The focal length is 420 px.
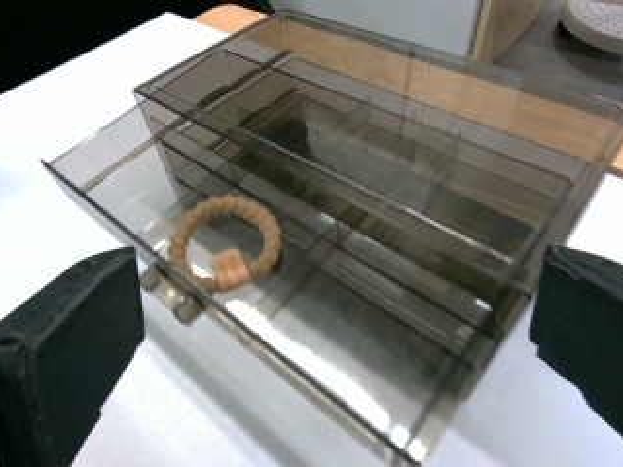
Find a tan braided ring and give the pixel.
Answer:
(226, 240)

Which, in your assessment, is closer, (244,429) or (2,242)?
(244,429)

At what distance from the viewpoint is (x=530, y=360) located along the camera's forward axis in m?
0.23

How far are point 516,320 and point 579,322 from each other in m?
0.07

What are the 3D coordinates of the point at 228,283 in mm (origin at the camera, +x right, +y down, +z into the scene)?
(-37, 22, 187)

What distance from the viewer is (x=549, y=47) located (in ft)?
5.17

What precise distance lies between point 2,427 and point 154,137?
0.23 meters

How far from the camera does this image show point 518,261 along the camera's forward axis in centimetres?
15.1

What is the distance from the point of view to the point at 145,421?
0.22 metres

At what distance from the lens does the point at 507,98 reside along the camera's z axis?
0.24 meters

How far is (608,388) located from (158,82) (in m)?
0.25

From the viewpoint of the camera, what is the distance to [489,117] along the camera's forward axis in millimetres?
258

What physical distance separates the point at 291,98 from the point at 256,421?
0.23 meters

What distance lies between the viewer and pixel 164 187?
280mm

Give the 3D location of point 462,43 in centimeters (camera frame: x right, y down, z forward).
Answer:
(48.2, -60.9, 136.9)

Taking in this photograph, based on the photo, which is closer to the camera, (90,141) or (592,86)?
(90,141)

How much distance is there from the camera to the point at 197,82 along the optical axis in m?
0.26

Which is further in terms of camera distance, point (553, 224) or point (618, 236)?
point (618, 236)
